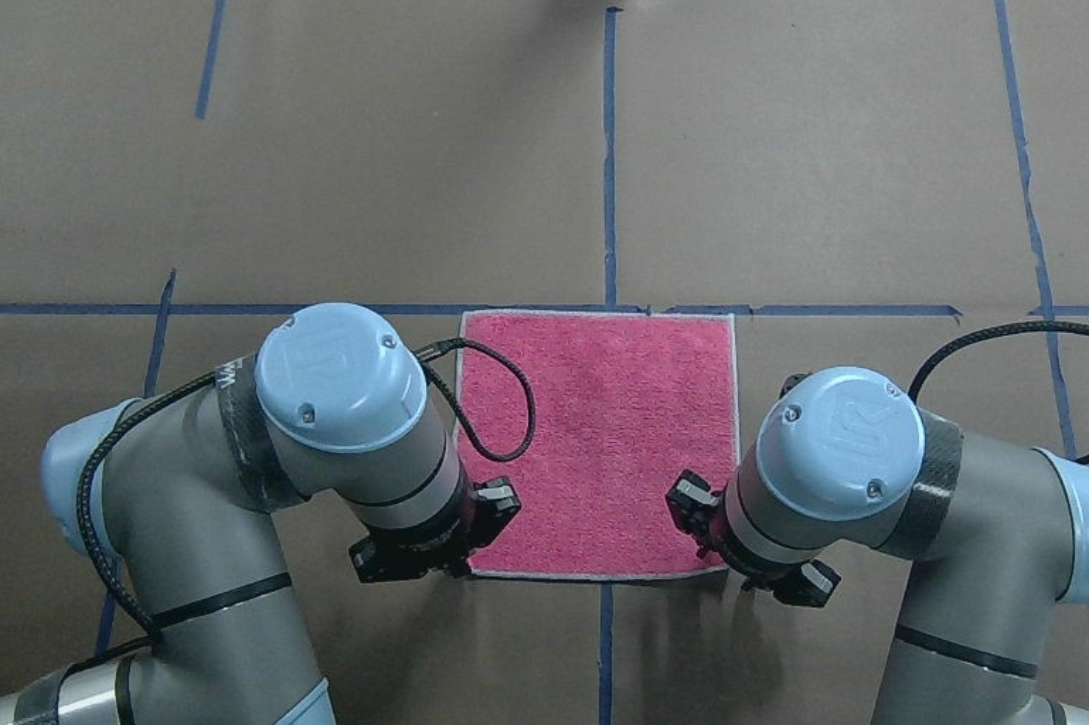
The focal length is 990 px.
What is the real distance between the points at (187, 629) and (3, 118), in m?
0.737
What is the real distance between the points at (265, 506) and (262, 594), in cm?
4.8
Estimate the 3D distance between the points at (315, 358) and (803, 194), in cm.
58.1
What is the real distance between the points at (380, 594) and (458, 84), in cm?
51.0
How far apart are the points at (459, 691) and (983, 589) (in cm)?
43.7
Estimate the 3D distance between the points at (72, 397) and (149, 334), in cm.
8.3
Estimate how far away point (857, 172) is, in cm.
95.0
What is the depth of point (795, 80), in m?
0.988
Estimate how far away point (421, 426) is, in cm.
54.0
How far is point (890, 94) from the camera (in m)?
0.984
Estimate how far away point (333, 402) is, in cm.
48.2
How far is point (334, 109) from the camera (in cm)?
97.4
